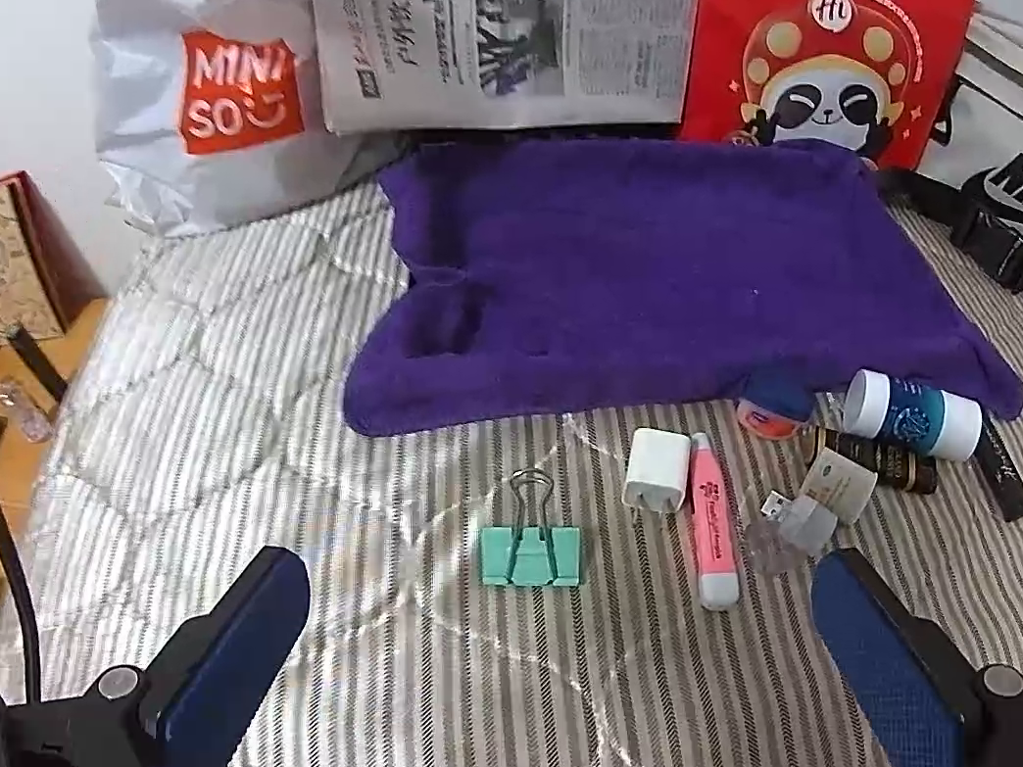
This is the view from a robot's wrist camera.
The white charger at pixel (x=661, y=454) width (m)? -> 0.027 m
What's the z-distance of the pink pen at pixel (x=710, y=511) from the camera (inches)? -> 10.2 in
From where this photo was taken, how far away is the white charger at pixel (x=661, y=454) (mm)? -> 262 mm
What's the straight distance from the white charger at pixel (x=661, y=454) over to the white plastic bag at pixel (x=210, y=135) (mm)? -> 335 mm
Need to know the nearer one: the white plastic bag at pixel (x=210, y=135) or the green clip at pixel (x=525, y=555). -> The green clip
